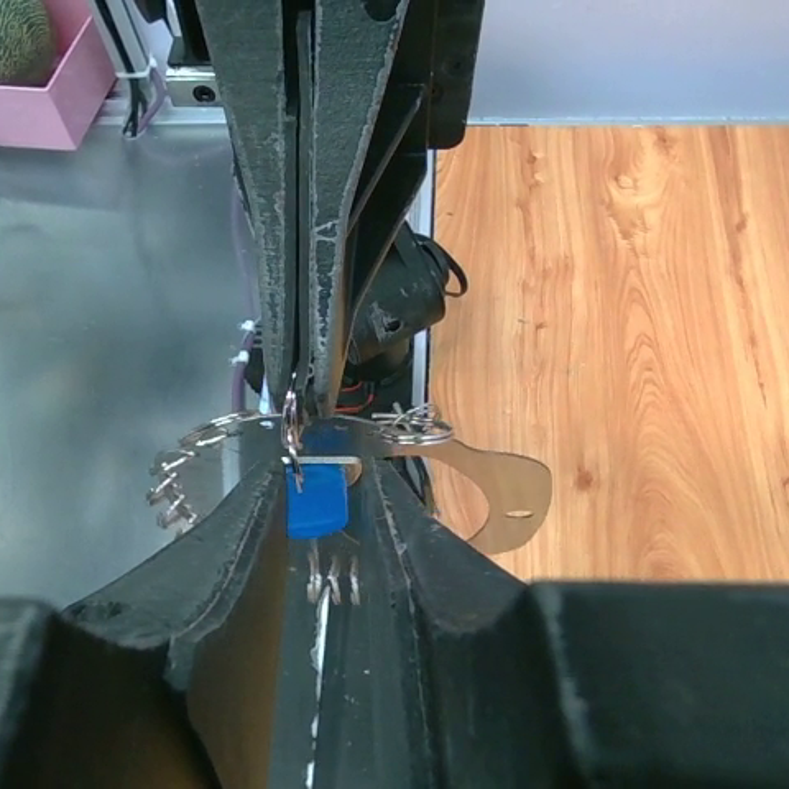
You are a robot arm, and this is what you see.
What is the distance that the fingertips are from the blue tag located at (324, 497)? 13mm
